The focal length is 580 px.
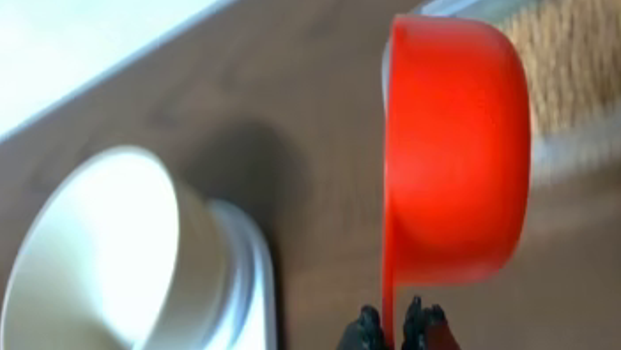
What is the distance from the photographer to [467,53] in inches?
3.89

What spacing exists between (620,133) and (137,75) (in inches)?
20.58

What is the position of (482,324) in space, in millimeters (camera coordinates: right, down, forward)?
(98, 85, 319)

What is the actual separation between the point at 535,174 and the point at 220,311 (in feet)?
0.713

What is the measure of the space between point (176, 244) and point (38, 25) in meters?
0.394

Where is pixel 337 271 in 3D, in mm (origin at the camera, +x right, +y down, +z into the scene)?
(19, 65, 393)

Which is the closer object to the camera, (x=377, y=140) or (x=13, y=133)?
(x=377, y=140)

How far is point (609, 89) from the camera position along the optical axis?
27.0 centimetres

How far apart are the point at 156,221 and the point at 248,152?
9.7 centimetres

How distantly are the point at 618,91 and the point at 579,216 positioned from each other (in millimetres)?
77

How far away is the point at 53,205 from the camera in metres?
0.437

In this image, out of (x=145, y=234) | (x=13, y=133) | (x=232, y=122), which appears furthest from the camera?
(x=13, y=133)

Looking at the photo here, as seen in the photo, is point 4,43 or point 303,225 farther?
point 4,43

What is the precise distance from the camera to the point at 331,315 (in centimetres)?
38.2

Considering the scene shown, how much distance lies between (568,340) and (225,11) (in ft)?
1.488

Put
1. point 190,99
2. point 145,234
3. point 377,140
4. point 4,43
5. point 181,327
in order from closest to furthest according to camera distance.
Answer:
point 181,327, point 377,140, point 145,234, point 190,99, point 4,43

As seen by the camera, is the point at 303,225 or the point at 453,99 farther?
the point at 303,225

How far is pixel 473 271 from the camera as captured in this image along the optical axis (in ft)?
0.329

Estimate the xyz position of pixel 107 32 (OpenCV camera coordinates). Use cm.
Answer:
(-21.2, -15.1, 63.0)

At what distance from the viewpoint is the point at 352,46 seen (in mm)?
465

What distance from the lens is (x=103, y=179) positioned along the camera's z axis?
42.6cm

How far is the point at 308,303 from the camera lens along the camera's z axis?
39.7 centimetres

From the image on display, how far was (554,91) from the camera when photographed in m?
0.287
